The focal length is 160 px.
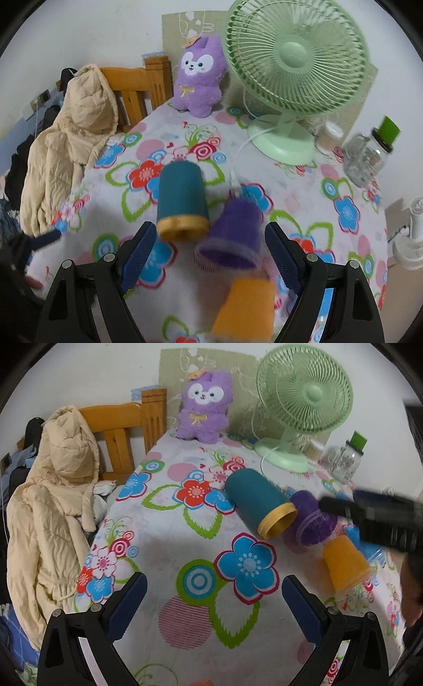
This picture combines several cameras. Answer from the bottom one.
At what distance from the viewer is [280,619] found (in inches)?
6.32

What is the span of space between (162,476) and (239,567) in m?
0.216

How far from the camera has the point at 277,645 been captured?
14.0 cm

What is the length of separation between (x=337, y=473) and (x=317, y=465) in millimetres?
78

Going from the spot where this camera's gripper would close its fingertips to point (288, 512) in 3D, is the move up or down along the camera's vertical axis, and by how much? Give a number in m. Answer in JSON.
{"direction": "up", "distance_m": 0.053}

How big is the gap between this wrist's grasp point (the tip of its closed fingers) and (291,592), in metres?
0.065

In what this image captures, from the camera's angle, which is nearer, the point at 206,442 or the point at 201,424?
the point at 201,424

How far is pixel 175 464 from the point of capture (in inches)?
12.47

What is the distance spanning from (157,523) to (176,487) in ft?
0.274

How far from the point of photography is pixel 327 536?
0.212 m

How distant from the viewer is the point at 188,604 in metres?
0.164

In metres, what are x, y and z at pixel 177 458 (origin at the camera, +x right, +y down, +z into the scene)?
(-0.079, -0.151, 0.332)

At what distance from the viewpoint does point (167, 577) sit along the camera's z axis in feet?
0.587

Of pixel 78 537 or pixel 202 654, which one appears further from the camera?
pixel 78 537

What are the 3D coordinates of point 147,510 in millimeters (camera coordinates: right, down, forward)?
(-101, -26, 234)

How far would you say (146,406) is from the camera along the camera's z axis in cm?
34.4

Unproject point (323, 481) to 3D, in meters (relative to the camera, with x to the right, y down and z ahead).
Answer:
(0.317, -0.132, 0.378)

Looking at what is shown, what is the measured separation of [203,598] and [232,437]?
1.507 feet

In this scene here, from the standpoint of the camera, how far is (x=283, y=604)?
0.565ft

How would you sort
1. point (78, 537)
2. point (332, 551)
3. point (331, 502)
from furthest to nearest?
1. point (78, 537)
2. point (332, 551)
3. point (331, 502)

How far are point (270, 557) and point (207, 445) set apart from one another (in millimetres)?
328

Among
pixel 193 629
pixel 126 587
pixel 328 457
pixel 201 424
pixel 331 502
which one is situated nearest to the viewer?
pixel 126 587

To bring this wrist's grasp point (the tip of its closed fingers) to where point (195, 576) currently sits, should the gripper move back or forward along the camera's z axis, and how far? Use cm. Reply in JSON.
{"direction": "forward", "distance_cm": 5.4}

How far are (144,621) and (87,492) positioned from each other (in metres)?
0.462

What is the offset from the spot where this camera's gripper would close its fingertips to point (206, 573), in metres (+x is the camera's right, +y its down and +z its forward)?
(-0.008, 0.020, 0.058)

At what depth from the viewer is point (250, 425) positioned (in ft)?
1.451

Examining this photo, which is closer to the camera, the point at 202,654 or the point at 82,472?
the point at 202,654
